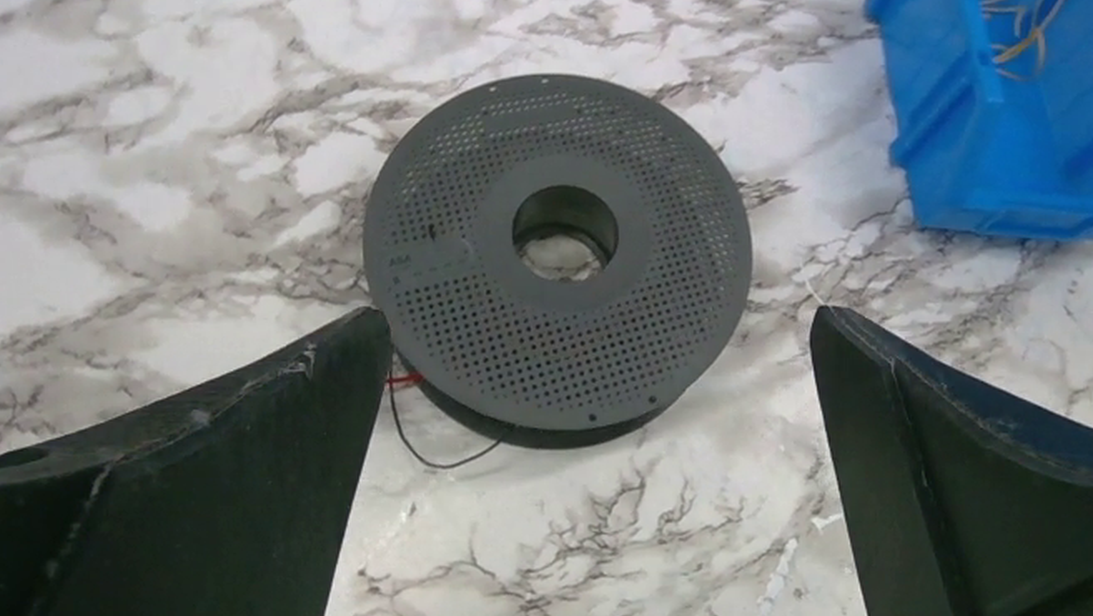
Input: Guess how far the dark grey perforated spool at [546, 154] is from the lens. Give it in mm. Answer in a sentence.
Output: Along the camera's viewing axis, the dark grey perforated spool at [546, 154] is 388 mm out.
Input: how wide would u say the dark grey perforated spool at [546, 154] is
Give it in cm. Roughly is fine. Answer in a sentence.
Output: For the dark grey perforated spool at [546, 154], the width is 20 cm.
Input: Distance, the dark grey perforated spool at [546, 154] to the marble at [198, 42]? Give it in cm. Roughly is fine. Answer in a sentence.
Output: In the real scene, the dark grey perforated spool at [546, 154] and the marble at [198, 42] are separated by 26 cm, point to point.
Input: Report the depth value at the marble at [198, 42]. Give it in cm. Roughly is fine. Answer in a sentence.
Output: The range from the camera to the marble at [198, 42] is 46 cm.
